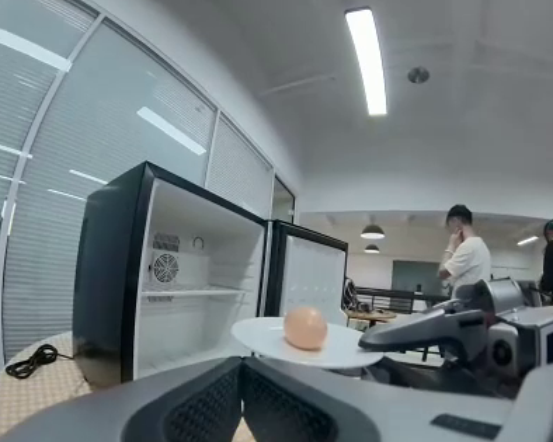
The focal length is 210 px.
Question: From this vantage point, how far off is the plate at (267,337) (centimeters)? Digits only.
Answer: 19.2

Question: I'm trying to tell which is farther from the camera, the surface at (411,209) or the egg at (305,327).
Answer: surface at (411,209)

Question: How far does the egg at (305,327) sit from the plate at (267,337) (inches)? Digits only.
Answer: 1.6

